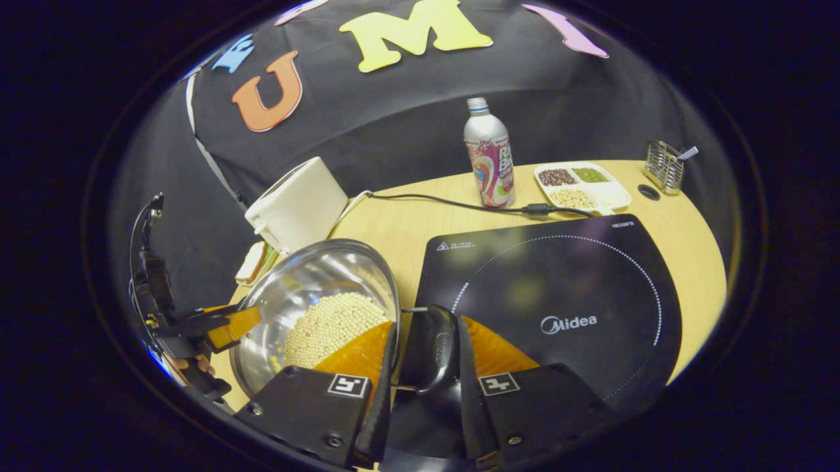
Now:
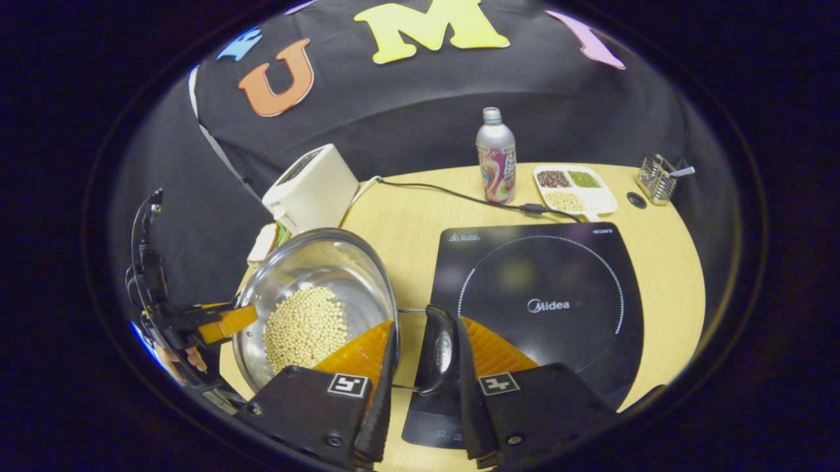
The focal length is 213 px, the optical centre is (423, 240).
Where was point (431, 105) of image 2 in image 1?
[419, 112]
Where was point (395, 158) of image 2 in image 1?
[386, 171]
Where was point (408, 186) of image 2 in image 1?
[398, 198]
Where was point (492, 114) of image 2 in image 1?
[477, 103]
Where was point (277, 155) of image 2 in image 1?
[269, 172]
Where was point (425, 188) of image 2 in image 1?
[416, 199]
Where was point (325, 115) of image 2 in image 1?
[314, 129]
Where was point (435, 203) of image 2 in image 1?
[427, 213]
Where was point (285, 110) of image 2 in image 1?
[275, 125]
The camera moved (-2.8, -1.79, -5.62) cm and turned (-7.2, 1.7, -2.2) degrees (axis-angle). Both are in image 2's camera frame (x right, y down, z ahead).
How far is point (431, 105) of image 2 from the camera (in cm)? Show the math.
In image 1: (419, 112)
Lens distortion: too large to triangulate
Depth by eye ~ 45.9 cm
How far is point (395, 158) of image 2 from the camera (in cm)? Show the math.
In image 1: (386, 171)
Lens distortion: too large to triangulate
Depth by eye ~ 61.8 cm
